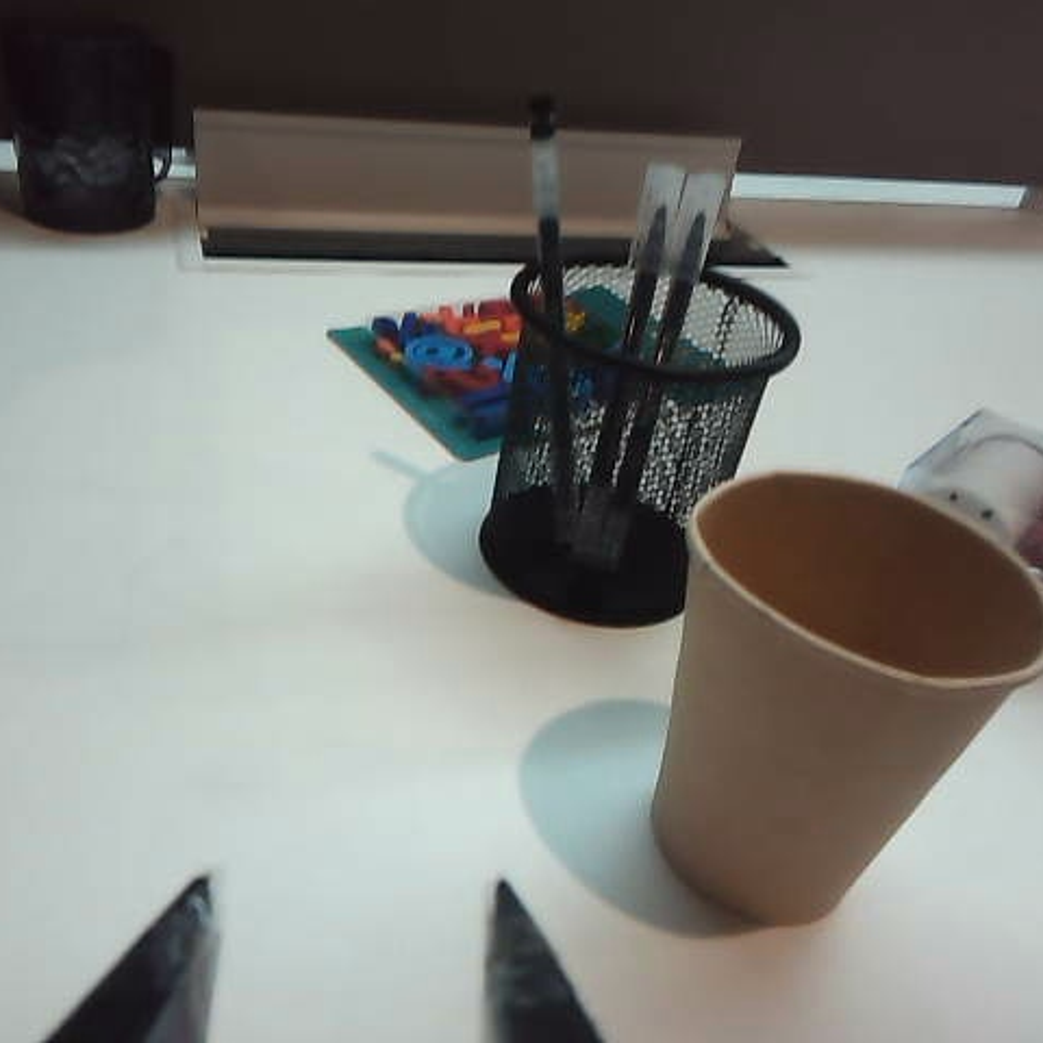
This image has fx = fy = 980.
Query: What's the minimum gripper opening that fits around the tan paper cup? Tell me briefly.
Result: 6.6 cm
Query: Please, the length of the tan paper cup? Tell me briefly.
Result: 10.7 cm, roughly.
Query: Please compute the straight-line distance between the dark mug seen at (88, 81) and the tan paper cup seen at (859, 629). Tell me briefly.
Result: Somewhere around 47.8 cm.
